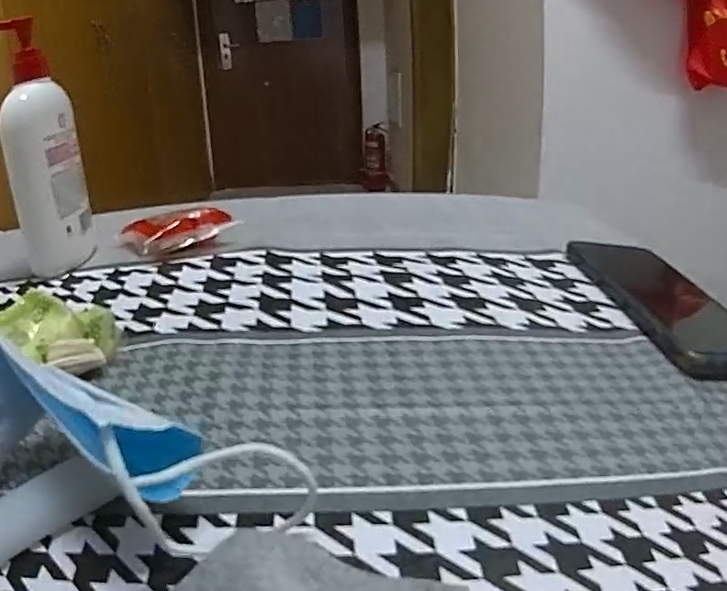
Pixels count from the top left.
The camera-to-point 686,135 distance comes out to 1231 millimetres.
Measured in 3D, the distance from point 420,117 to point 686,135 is 1607 millimetres.
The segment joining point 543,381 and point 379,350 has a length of 76 millimetres.
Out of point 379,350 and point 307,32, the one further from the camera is point 307,32.
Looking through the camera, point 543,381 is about 239 millimetres away.
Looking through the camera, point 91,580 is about 133 millimetres away.
